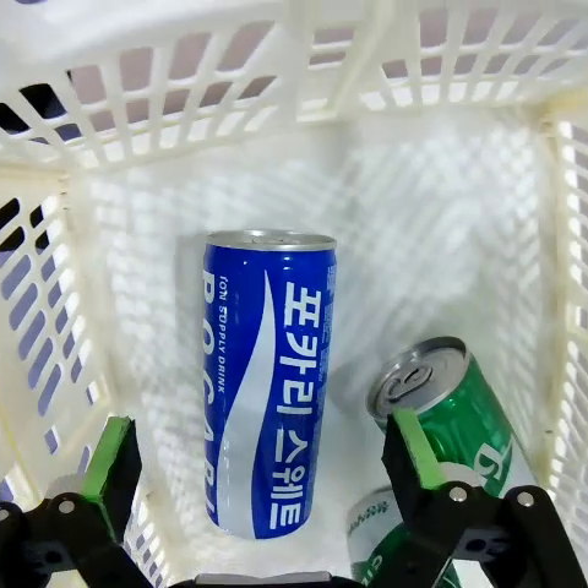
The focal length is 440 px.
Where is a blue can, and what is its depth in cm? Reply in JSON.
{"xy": [267, 278], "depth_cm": 14.4}
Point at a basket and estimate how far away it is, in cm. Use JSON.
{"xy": [3, 156], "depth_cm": 11.9}
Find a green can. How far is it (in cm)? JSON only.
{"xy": [433, 379], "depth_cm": 17.7}
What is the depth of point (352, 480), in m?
0.228
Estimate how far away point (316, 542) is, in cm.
24.1
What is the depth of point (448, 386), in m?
0.168
